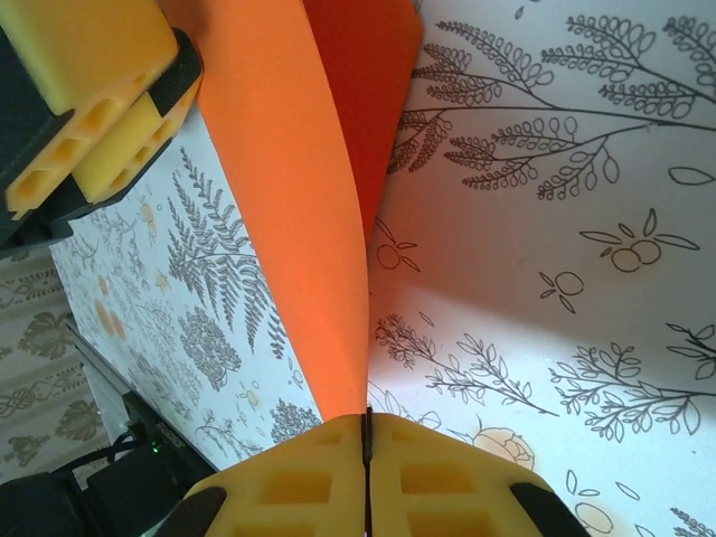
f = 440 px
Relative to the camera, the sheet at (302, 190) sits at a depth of 5 inches.
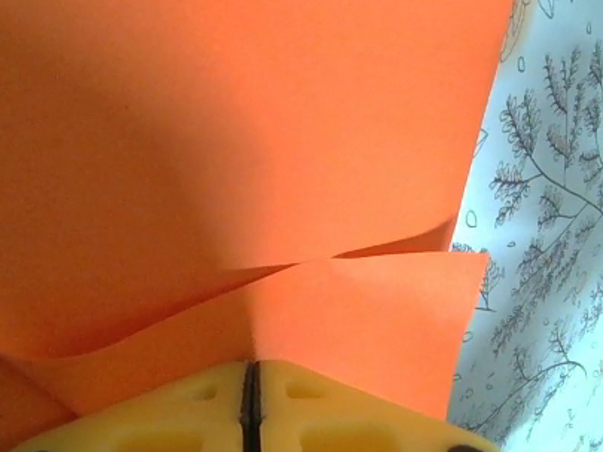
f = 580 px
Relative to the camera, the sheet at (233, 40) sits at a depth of 3 inches.
